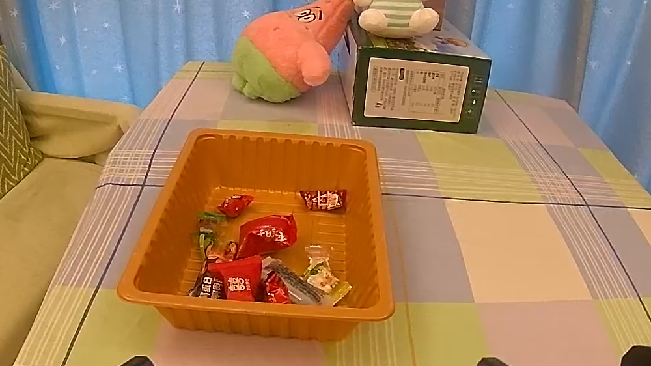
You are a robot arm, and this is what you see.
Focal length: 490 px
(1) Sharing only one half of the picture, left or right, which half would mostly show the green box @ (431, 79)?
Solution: right
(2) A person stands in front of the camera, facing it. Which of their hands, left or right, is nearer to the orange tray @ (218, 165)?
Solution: right
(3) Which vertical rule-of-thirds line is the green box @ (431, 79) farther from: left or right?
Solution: left
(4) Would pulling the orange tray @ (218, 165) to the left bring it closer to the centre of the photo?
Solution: no
